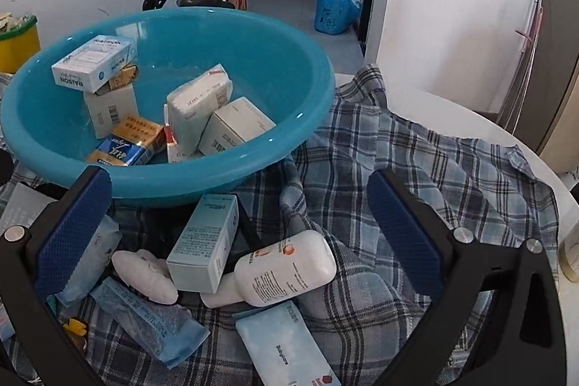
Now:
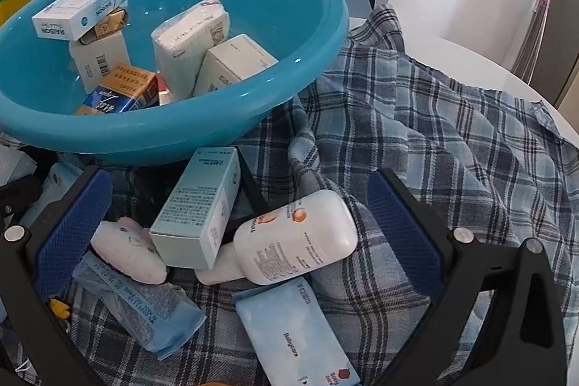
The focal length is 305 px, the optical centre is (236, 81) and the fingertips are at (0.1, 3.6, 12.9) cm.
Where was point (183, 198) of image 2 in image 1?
[193, 236]
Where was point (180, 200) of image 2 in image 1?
[191, 236]
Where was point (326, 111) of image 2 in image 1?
[314, 164]
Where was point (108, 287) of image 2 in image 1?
[125, 307]
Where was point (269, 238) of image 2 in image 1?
[264, 268]
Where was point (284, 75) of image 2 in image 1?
[280, 138]
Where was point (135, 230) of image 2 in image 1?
[152, 260]
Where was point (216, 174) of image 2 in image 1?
[220, 217]
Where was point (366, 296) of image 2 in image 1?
[344, 316]
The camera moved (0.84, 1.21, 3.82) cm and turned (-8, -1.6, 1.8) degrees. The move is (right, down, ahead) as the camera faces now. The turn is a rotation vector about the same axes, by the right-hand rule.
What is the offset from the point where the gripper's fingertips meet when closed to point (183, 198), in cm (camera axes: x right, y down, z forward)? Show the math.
In image 1: (193, 236)
Lens distortion: large, but it has little effect on this depth
With the camera's turn undone = (193, 236) rotated by (8, 1.6, -1.8) degrees = (208, 186)
Disparity in x = 208 − 183 = 25 px
Pixels from centre = 208 − 236 = -28 px
Depth = (focal length × move right − pixels from centre × move ahead) / disparity = (305 × 0.84 − (-28) × 3.82) / 25 = (256.2 − (-106.96)) / 25 = 363.16 / 25 = 14.5 cm
Right of the camera ≈ -2.7 cm
Down from the camera ≈ 6.0 cm
From the fingertips = (right, down, depth) − fingertips = (-2.7, 6.0, 14.5) − (0.1, 3.6, 12.9) = (-2.8, 2.4, 1.6) cm
Between the fingers? no
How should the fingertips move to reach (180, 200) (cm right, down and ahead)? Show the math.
In image 1: (191, 236)
Lens distortion: large, but it has little effect on this depth
With the camera's turn undone = (191, 236) rotated by (8, 1.6, -1.8) degrees = (206, 186)
Disparity in x = 206 − 180 = 26 px
Pixels from centre = 206 − 236 = -30 px
Depth = (focal length × move right − pixels from centre × move ahead) / disparity = (305 × 0.84 − (-30) × 3.82) / 26 = (256.2 − (-114.6)) / 26 = 370.8 / 26 = 14.3 cm
Right of the camera ≈ -2.8 cm
Down from the camera ≈ 6.0 cm
From the fingertips = (right, down, depth) − fingertips = (-2.8, 6.0, 14.3) − (0.1, 3.6, 12.9) = (-2.9, 2.4, 1.4) cm
Between the fingers? no
